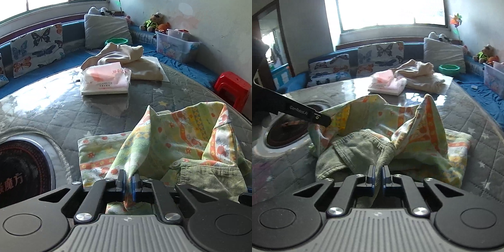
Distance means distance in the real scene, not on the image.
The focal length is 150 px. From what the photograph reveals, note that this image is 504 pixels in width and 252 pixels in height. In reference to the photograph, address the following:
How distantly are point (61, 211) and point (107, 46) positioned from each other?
57.0 cm

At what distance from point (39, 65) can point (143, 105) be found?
4.950 ft

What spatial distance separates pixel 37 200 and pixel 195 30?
1844 mm

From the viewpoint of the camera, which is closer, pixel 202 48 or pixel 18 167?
pixel 18 167

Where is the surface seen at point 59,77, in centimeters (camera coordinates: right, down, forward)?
(-22.6, -16.8, 46.7)

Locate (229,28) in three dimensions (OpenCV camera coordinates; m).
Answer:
(0.983, -0.969, 0.978)

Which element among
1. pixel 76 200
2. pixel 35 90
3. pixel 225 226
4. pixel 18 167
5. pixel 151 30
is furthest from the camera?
pixel 151 30

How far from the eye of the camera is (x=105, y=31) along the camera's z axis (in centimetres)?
161.1

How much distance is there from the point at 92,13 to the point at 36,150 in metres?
2.04

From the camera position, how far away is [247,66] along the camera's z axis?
3.349ft

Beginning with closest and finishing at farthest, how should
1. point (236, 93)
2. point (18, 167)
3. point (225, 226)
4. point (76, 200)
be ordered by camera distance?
point (225, 226) < point (76, 200) < point (18, 167) < point (236, 93)

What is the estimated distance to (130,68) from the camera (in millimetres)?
459

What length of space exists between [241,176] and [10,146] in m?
0.43

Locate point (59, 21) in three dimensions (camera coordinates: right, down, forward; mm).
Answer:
(-934, -1491, 1617)

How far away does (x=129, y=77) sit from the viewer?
0.37 meters

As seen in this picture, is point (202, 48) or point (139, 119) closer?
point (139, 119)

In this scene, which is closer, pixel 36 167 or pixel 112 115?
pixel 36 167

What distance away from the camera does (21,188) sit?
0.21 metres

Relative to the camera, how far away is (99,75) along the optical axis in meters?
0.36

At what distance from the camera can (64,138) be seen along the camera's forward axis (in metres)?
0.29

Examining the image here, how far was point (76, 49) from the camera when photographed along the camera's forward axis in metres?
1.64

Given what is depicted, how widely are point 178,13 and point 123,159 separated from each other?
1.90 meters

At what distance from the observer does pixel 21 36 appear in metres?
1.13
